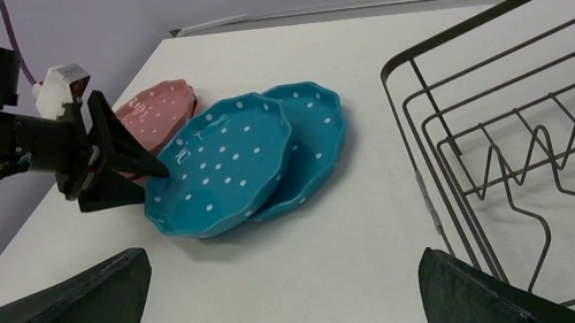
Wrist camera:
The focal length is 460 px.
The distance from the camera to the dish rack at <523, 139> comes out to 15.4 inches.
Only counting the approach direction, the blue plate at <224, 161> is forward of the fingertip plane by 11.4 inches.
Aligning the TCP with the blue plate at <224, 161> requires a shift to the left.
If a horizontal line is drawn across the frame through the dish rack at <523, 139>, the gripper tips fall below it.
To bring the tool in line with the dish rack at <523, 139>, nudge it right.
